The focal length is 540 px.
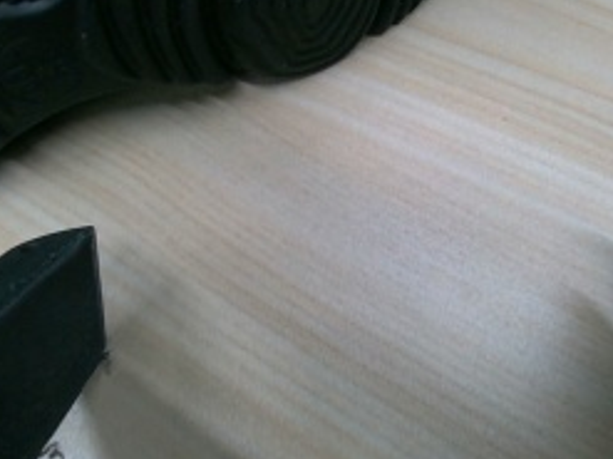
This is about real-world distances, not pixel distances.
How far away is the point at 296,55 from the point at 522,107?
5.1cm

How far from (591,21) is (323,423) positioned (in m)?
0.113

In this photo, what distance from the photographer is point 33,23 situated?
0.084m

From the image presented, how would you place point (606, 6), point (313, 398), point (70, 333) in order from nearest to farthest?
point (70, 333) < point (313, 398) < point (606, 6)

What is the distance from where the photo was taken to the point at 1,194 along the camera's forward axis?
111 millimetres

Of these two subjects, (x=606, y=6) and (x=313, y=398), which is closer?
(x=313, y=398)

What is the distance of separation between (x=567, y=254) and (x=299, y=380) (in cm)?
5.7

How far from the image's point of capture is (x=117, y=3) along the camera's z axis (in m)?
0.086

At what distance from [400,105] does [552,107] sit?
3.4 centimetres

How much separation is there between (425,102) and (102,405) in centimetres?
8.9

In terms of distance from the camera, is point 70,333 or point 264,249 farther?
point 264,249

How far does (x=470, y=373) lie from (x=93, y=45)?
0.283ft

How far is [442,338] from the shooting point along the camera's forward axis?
0.098 metres

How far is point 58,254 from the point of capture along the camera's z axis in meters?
0.072

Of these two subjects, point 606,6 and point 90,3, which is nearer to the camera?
point 90,3

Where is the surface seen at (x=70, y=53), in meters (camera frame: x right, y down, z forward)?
(-0.040, -0.030, 0.091)

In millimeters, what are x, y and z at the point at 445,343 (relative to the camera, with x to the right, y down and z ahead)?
(25, 21, 98)

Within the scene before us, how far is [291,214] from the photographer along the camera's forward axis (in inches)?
4.28

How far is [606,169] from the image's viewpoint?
0.112 metres

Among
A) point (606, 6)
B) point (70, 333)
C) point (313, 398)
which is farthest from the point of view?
point (606, 6)

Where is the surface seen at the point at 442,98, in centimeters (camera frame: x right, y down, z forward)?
(3.1, -2.9, 11.9)

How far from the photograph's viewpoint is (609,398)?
0.094 m

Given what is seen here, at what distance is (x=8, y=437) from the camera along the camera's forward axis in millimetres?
61
